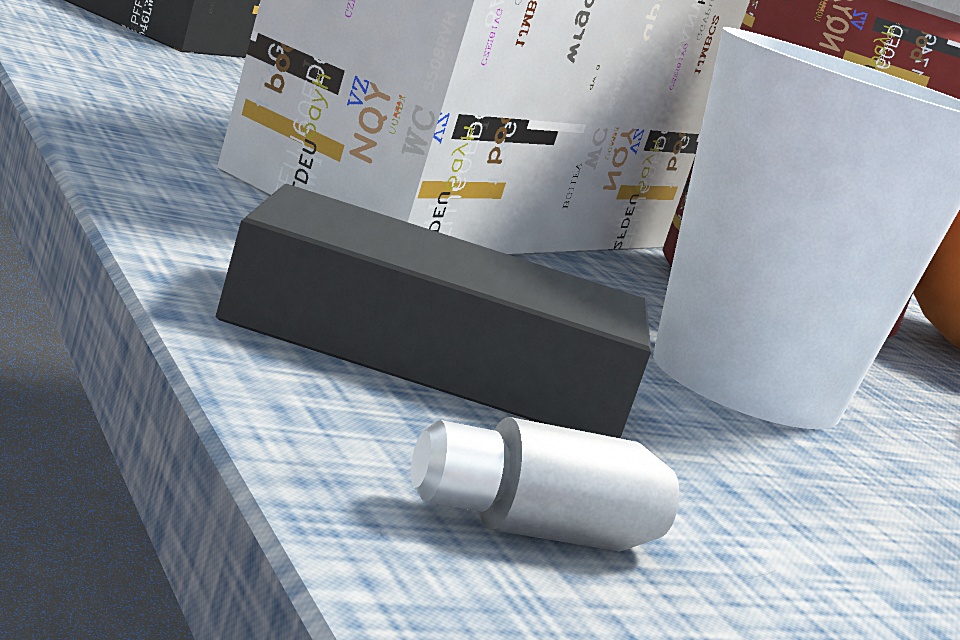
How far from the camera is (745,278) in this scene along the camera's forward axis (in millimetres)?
351

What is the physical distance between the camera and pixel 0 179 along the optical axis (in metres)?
0.441

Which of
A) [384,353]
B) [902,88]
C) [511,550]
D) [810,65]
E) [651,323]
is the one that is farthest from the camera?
[651,323]

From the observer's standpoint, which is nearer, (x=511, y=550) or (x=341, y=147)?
(x=511, y=550)

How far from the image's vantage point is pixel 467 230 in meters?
0.415

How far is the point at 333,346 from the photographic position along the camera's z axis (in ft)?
1.014

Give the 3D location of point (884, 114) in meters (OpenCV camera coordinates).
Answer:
(0.088, -0.045, 0.330)

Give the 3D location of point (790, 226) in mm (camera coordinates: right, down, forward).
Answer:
(71, -21, 343)

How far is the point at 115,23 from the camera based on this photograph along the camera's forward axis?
0.608m

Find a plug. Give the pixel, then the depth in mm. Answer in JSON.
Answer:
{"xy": [548, 482], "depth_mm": 245}

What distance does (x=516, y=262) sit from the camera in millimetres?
337

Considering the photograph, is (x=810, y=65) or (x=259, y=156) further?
(x=259, y=156)

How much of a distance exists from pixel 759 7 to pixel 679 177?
0.073m

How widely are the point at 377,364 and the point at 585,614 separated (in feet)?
0.301

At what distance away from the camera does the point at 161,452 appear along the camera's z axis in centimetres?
27.5

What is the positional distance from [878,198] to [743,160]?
0.103ft

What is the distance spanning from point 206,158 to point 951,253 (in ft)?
0.756

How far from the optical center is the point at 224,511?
24.3 centimetres
